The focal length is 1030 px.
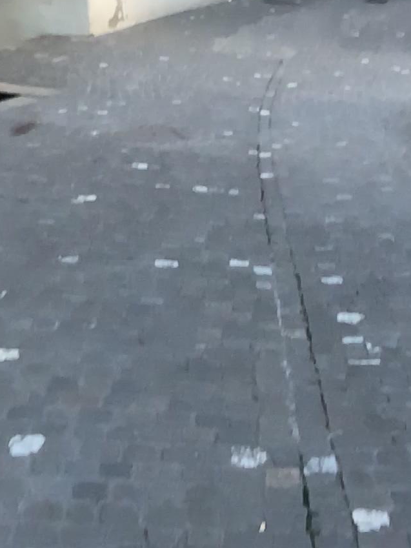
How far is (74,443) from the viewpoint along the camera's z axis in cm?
290

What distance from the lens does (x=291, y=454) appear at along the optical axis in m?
2.90

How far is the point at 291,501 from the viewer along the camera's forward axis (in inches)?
104

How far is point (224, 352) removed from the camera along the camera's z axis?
3.63 m

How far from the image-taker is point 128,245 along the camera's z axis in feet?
15.7

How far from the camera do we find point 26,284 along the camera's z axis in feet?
13.7
